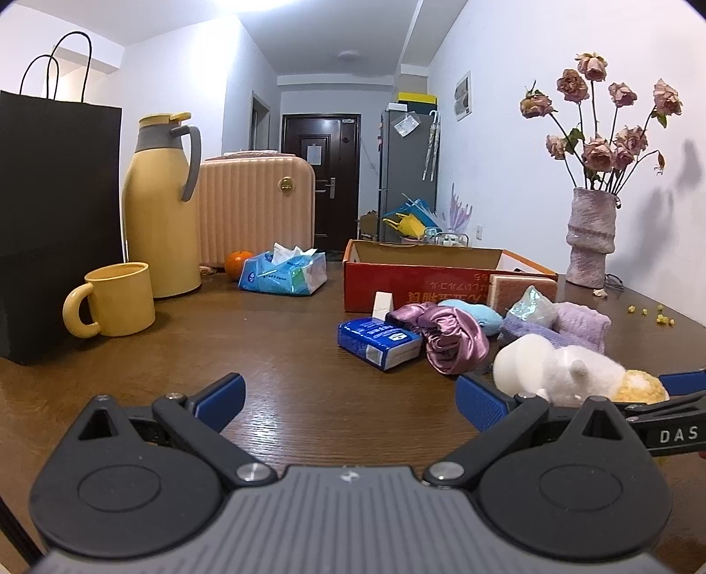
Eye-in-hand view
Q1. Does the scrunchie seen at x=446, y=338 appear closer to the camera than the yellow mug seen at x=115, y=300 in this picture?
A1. yep

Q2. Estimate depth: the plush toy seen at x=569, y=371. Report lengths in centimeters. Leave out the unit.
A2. 19.0

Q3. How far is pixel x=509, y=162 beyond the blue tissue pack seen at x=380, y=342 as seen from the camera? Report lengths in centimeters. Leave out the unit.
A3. 117.8

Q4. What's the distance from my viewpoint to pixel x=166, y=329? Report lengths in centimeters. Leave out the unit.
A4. 37.3

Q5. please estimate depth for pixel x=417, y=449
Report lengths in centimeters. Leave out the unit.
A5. 20.6

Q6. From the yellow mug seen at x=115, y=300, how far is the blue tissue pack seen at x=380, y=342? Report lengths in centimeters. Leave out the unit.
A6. 31.5

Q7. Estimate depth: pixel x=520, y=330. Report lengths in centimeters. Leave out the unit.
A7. 29.7

